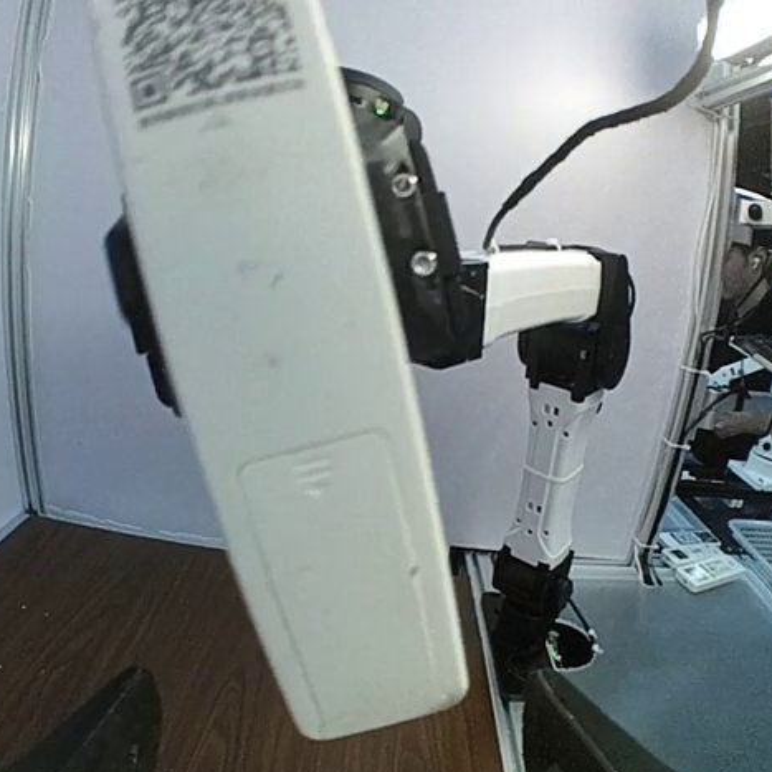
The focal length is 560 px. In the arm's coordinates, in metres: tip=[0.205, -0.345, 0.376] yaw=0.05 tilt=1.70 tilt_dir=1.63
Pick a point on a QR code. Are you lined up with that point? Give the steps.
QR code: pixel (197, 57)
Spot straight below the gripper: (341, 702)
Error right in the image ~ -0.027 m
Error up in the image ~ 0.008 m
Image right, in the arm's axes = (cos(yaw), sin(yaw)) = (cos(0.05), sin(0.05)) = (0.999, 0.050)
Image up, in the arm's axes = (-sin(yaw), cos(yaw)) = (-0.050, 0.999)
Move = error right * image right + error up * image up = -0.027 * (0.999, 0.050) + 0.008 * (-0.050, 0.999) = (-0.027, 0.007) m
New position = tip + move = (0.205, -0.345) + (-0.027, 0.007) = (0.178, -0.338) m
Distance to move = sqrt((-0.027)**2 + 0.007**2) = 0.028 m
Lined up (within 0.02 m)? 0.028 >= 0.02, so no
